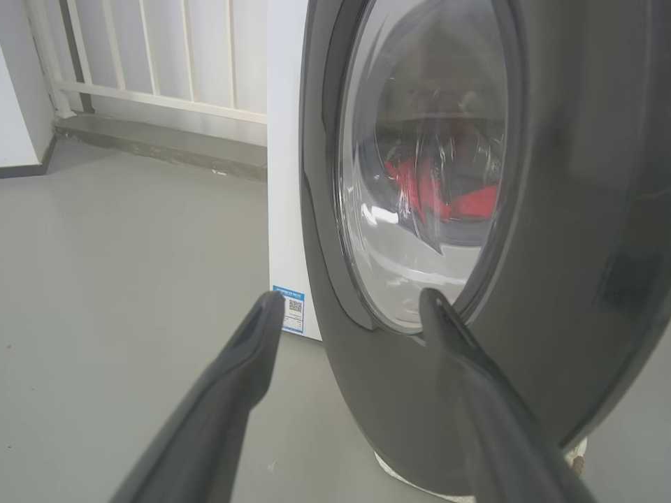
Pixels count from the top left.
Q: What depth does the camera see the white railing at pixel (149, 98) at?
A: Approximately 49.0 in.
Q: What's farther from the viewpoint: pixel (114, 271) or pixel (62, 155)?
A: Pixel (62, 155).
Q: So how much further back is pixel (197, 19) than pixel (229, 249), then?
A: Approximately 9.1 in.
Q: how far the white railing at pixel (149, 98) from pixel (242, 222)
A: Approximately 26.6 in.
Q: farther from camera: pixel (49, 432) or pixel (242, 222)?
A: Pixel (242, 222).
